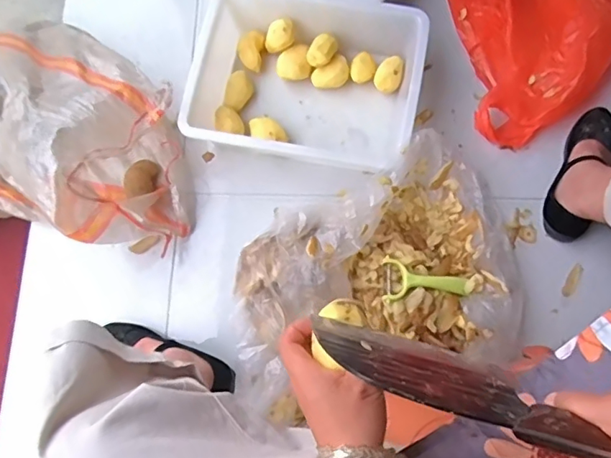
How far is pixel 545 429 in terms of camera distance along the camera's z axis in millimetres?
317

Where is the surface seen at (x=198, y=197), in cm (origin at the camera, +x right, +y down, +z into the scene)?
(-18.4, -5.5, 92.1)

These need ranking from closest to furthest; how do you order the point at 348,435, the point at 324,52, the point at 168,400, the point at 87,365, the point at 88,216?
the point at 348,435, the point at 168,400, the point at 87,365, the point at 88,216, the point at 324,52

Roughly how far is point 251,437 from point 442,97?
64.8cm

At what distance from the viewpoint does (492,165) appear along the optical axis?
889 mm

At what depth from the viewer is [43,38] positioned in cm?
85.1

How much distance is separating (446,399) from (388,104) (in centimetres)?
64.9

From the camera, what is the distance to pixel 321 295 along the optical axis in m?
0.755

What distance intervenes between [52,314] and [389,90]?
2.186 feet

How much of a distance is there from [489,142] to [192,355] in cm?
57.4

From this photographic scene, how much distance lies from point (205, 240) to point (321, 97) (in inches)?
12.30

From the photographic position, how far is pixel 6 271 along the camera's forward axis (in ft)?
3.161

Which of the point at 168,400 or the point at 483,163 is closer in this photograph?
the point at 168,400

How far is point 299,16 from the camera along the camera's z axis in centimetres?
89.0

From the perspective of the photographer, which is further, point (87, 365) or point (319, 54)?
point (319, 54)

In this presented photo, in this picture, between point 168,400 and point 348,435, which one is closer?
point 348,435

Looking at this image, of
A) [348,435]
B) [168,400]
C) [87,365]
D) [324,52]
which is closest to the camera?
[348,435]

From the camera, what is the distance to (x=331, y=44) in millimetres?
855

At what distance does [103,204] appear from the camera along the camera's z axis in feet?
2.568

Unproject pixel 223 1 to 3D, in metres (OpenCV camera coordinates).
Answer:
(-0.132, -0.365, 0.854)

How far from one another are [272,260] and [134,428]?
0.381 metres

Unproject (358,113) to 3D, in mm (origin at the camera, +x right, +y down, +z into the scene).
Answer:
(89, -196, 902)

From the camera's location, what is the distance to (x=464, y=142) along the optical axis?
880 millimetres
